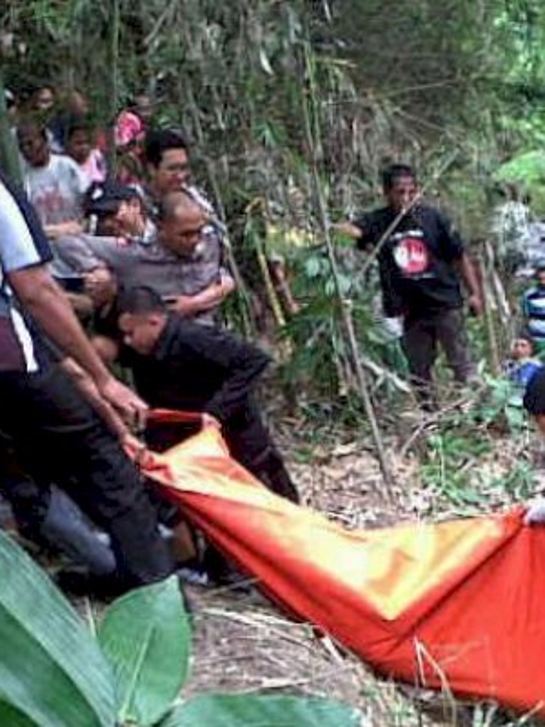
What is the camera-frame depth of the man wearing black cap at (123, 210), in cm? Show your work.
Edges: (85, 212), (148, 212)
True span parallel to the image plane ≈ 22.8 cm
Apparent span = 148 − 85 = 63 px
Focal length ≈ 1670 px
Depth = focal length × true span ÷ apparent span = 1670 × 22.8 ÷ 63 = 604.4 cm
